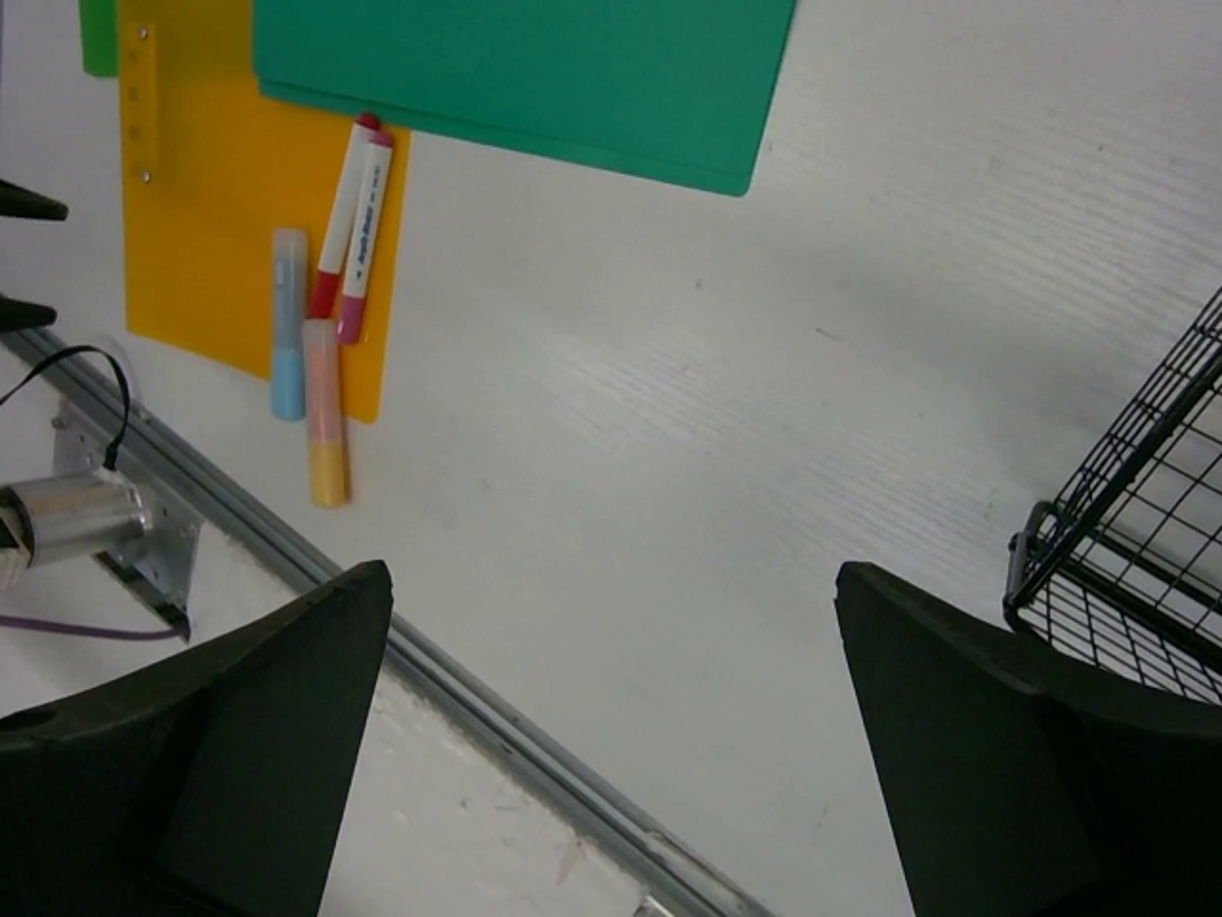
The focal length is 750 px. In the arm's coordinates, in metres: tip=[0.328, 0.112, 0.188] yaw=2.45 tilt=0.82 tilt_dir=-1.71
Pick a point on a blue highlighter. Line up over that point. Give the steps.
Blue highlighter: at (291, 247)
Going straight down, the gripper lands at: (844, 448)
Error right in the image: about -0.325 m
Error up in the image: about 0.102 m
Image right, in the arm's axes = (cos(yaw), sin(yaw)) = (cos(2.45), sin(2.45)) = (-0.770, 0.638)
Image up, in the arm's axes = (-sin(yaw), cos(yaw)) = (-0.638, -0.770)
Move = error right * image right + error up * image up = -0.325 * (-0.770, 0.638) + 0.102 * (-0.638, -0.770) = (0.185, -0.286) m
Goal = tip + move = (0.328, 0.112) + (0.185, -0.286) = (0.513, -0.174) m
Length of the move = sqrt(0.185^2 + (-0.286)^2) = 0.341 m
Lined up before the move (within 0.02 m)? 0.341 >= 0.02, so no
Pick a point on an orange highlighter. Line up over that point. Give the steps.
Orange highlighter: at (319, 342)
Going straight down, the gripper lands at: (844, 448)
Error right in the image: about -0.309 m
Error up in the image: about 0.045 m
Image right, in the arm's axes = (cos(yaw), sin(yaw)) = (cos(2.45), sin(2.45)) = (-0.770, 0.638)
Image up, in the arm's axes = (-sin(yaw), cos(yaw)) = (-0.638, -0.770)
Move = error right * image right + error up * image up = -0.309 * (-0.770, 0.638) + 0.045 * (-0.638, -0.770) = (0.209, -0.232) m
Goal = tip + move = (0.328, 0.112) + (0.209, -0.232) = (0.537, -0.120) m
Length of the move = sqrt(0.209^2 + (-0.232)^2) = 0.312 m
Lined up before the move (within 0.02 m)? 0.312 >= 0.02, so no
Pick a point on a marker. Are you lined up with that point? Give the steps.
Marker: at (379, 148)
Going straight down, the gripper lands at: (844, 448)
Error right in the image: about -0.252 m
Error up in the image: about 0.150 m
Image right, in the arm's axes = (cos(yaw), sin(yaw)) = (cos(2.45), sin(2.45)) = (-0.770, 0.638)
Image up, in the arm's axes = (-sin(yaw), cos(yaw)) = (-0.638, -0.770)
Move = error right * image right + error up * image up = -0.252 * (-0.770, 0.638) + 0.150 * (-0.638, -0.770) = (0.098, -0.276) m
Goal = tip + move = (0.328, 0.112) + (0.098, -0.276) = (0.426, -0.164) m
Length of the move = sqrt(0.098^2 + (-0.276)^2) = 0.293 m
Lined up (within 0.02 m)? 0.293 >= 0.02, so no
